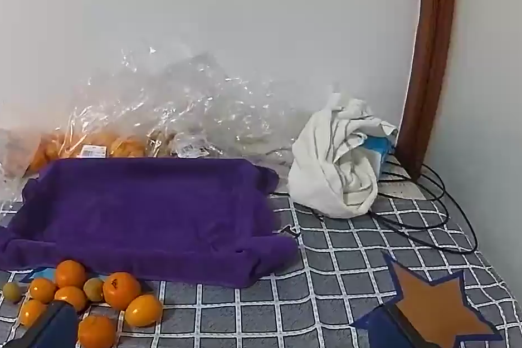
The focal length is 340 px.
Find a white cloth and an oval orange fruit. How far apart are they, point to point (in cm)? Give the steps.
White cloth: at (332, 177), depth ≈ 45.1 cm
Oval orange fruit: at (121, 288), depth ≈ 34.9 cm
Gap across the image ≈ 28.6 cm
Depth gap = 45.1 - 34.9 = 10.2 cm
Distance = √(gap across the image² + depth gap²) = √(28.6² + 10.2²) = 30.4 cm
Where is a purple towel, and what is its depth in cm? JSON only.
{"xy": [177, 220], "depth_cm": 47.4}
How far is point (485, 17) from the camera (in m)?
0.38
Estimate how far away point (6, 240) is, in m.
0.38
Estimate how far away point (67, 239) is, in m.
0.44
